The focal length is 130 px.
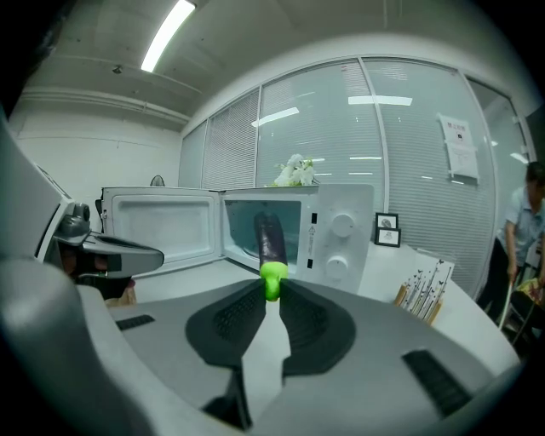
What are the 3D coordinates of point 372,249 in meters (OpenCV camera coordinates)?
(0.548, 0.177, 0.588)

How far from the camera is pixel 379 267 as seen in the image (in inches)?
14.87

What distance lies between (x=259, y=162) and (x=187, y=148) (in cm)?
193.3

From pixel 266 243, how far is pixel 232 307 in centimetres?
8.0

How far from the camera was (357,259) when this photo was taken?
0.190 m

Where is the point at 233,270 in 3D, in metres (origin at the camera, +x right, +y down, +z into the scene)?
(-0.123, 0.172, 0.385)

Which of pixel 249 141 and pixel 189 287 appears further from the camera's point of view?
pixel 249 141

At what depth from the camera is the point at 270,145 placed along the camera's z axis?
1.099 m

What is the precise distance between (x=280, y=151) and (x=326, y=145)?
391mm

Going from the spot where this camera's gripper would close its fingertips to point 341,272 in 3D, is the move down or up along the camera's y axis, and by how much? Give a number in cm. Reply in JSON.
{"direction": "down", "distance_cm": 4.4}

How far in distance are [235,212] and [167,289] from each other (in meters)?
0.334

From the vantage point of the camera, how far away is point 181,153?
2242mm

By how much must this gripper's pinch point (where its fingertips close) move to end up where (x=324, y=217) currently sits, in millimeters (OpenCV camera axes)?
(99, -51, 114)

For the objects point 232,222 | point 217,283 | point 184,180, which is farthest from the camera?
point 184,180

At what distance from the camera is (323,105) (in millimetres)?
811

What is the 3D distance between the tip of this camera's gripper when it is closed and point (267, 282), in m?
0.009

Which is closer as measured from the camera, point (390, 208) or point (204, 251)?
point (204, 251)

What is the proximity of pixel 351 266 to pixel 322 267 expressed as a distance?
5.4 cm

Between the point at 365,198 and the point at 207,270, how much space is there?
1.463 ft

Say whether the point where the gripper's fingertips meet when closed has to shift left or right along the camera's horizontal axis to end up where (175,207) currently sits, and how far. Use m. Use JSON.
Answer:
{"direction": "left", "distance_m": 0.273}

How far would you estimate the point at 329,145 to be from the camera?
834 mm

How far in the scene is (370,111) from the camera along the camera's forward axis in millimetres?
639

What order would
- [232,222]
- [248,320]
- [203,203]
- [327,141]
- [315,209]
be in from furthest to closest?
1. [327,141]
2. [232,222]
3. [203,203]
4. [315,209]
5. [248,320]

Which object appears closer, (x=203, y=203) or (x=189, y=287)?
(x=189, y=287)

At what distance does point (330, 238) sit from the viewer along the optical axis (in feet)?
0.704

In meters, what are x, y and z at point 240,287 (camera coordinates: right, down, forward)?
(-0.023, 0.052, 0.086)

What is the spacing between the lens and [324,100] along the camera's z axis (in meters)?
0.801
